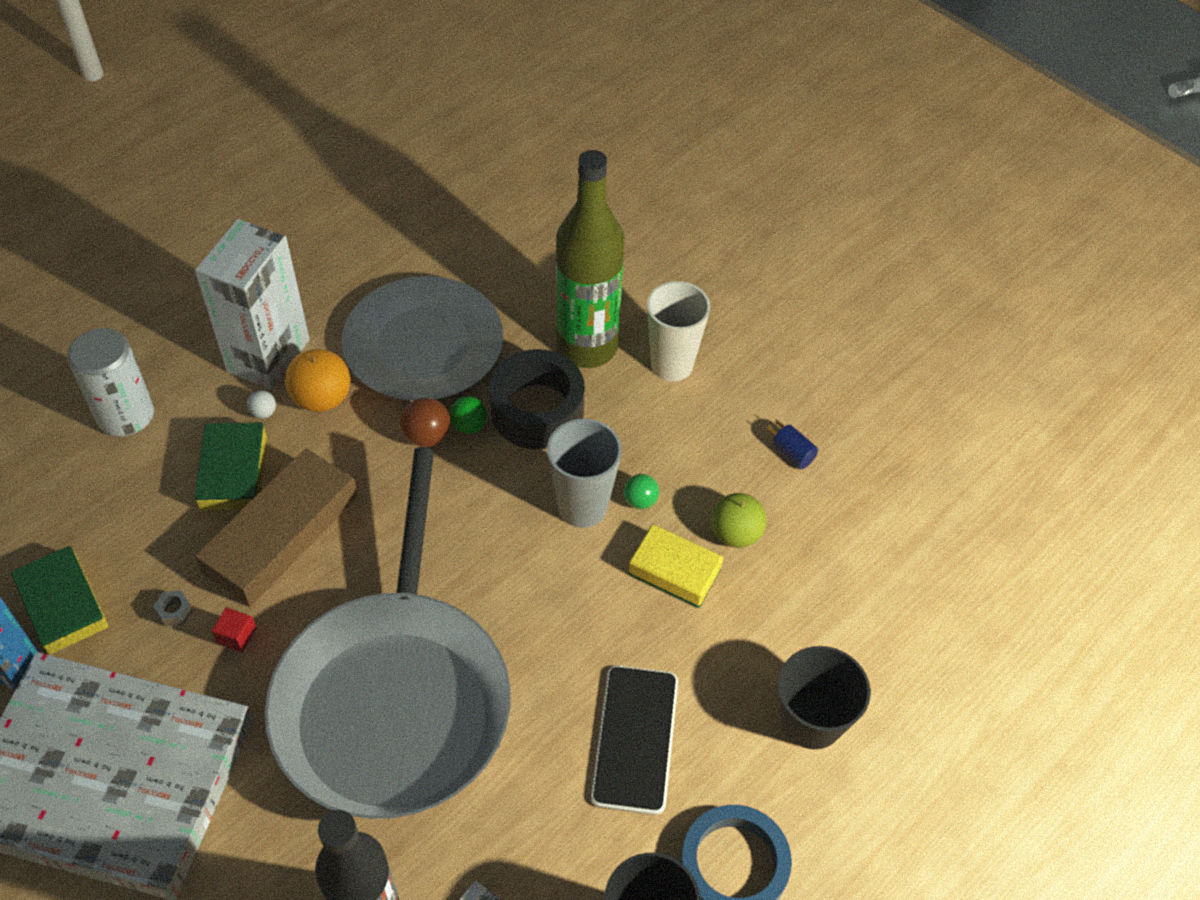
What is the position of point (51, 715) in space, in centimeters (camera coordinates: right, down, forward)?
(-53.6, 26.0, 134.1)

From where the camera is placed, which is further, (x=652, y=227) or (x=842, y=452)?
(x=652, y=227)

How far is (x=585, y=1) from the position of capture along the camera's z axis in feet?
6.714

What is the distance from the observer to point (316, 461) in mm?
1516

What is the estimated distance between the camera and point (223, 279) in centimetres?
147.5

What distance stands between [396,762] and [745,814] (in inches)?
13.59

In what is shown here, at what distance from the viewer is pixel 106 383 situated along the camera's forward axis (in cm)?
149.0

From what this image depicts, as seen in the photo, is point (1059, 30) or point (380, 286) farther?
point (1059, 30)

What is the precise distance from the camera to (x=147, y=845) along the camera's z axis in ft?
4.168

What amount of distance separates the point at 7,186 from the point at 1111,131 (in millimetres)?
1498

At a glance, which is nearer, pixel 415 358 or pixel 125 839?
pixel 125 839

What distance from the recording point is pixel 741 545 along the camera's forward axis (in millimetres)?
1485

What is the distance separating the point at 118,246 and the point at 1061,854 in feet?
4.291

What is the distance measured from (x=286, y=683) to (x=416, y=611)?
0.149 metres

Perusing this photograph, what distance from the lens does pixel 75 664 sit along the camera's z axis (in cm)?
137.2

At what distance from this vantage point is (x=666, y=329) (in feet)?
5.088

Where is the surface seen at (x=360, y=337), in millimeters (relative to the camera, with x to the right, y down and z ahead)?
(-289, -136, 1652)
